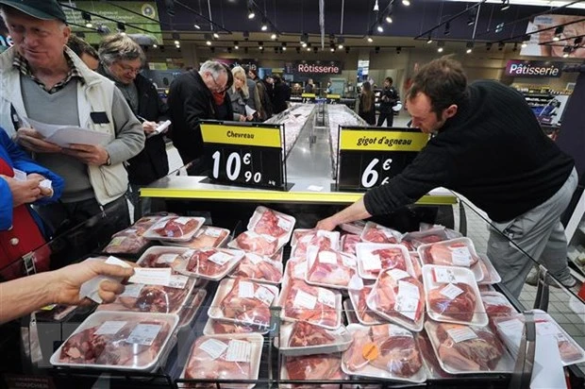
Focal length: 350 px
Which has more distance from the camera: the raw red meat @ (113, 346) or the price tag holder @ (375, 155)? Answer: price tag holder
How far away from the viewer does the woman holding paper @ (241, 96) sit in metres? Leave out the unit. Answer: 4.53
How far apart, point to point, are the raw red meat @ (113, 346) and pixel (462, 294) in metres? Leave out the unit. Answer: 1.13
